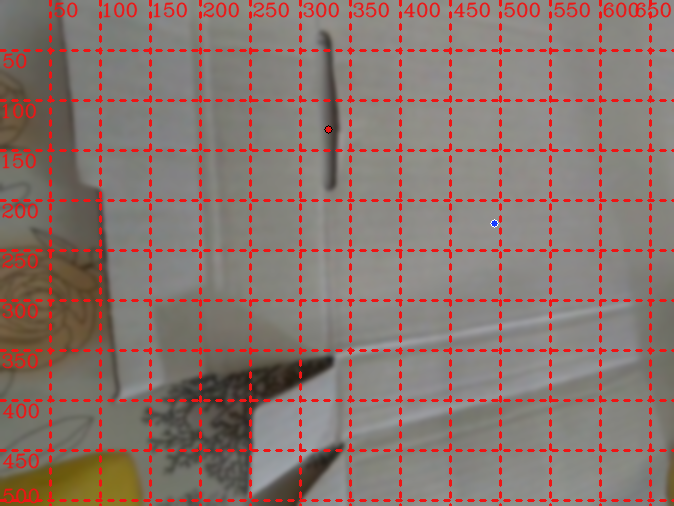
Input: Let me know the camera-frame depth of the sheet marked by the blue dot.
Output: 17 centimetres.
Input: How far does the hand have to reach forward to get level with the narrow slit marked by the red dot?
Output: 7 centimetres.
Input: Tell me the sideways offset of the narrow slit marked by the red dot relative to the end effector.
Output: Left: 2 centimetres.
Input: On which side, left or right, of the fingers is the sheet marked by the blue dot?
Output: Right.
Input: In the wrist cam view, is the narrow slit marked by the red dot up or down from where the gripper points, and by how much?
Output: Up: 5 centimetres.
